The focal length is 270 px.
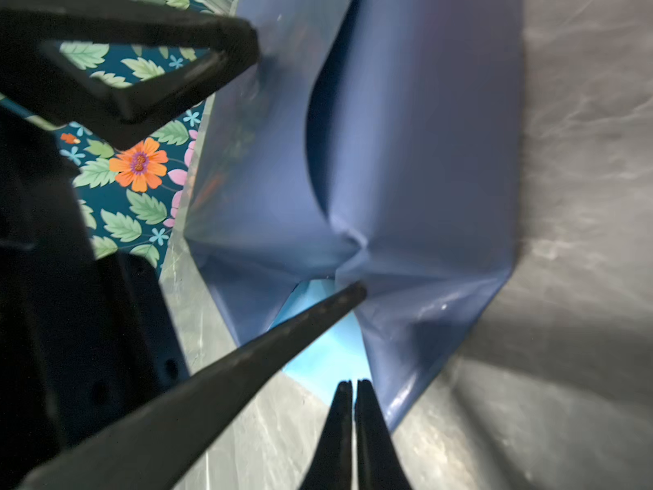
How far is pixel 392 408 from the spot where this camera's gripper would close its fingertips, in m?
0.032

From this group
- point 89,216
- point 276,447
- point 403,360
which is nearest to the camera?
point 403,360

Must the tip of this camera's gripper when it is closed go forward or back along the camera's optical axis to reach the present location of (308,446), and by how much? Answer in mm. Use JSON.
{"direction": "forward", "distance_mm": 61}

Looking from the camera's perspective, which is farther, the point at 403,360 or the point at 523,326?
the point at 403,360

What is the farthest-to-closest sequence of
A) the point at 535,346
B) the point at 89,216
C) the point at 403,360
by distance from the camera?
1. the point at 89,216
2. the point at 403,360
3. the point at 535,346

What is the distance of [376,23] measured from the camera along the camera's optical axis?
5.8 cm

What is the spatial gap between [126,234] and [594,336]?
2.299ft

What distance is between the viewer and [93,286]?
0.102 meters

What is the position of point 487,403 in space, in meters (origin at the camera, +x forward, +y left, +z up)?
(0.092, -0.056, -0.052)

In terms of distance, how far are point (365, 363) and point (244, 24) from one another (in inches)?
5.46

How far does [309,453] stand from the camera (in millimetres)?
154

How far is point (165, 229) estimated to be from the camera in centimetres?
62.3

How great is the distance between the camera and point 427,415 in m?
0.108

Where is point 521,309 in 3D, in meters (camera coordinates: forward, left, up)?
(0.089, -0.067, -0.021)

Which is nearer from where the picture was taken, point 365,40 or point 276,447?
point 365,40

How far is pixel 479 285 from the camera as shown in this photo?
9.3cm

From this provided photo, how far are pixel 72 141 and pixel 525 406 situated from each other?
2.356 ft

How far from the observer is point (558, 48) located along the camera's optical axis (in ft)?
0.305

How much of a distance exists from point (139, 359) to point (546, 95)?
17.2 cm

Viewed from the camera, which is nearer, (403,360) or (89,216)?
(403,360)

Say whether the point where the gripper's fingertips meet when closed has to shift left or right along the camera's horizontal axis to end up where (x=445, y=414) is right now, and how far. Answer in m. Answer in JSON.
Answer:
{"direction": "right", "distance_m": 0.037}

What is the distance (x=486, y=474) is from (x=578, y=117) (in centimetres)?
11.8

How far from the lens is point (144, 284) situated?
0.378 feet

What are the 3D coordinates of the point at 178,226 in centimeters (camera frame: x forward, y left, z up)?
(52.2, 26.3, 3.2)

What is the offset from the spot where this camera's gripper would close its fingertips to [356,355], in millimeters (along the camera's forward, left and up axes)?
(43, -8, -4)

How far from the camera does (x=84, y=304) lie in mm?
97

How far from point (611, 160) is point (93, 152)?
2.342 ft
